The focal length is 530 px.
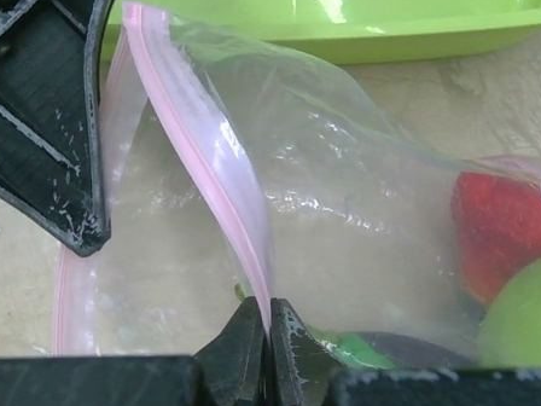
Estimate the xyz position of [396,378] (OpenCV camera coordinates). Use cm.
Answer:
(0.8, 1.1, 3.4)

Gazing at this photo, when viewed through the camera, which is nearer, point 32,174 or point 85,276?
point 32,174

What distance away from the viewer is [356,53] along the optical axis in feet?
0.94

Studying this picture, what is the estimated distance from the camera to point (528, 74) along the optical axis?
0.32 meters

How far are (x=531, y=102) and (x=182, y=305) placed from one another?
0.24 m

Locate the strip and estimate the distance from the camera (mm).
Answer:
(202,157), 124 mm

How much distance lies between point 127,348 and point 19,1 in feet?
0.66

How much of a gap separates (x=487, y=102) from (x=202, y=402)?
322mm

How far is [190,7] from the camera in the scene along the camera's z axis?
340 millimetres

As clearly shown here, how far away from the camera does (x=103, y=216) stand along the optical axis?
7.84 inches

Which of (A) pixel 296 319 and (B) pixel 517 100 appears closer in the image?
(A) pixel 296 319

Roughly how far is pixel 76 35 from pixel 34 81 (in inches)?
0.84

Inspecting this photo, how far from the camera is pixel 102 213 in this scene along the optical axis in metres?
0.20

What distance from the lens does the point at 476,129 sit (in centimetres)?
31.7

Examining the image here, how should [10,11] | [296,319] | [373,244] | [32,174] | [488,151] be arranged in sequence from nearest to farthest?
1. [296,319]
2. [10,11]
3. [32,174]
4. [373,244]
5. [488,151]

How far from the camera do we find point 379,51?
0.28 meters

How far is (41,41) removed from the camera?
17.4 cm

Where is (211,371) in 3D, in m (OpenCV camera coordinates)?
(-0.010, 0.028, 0.088)
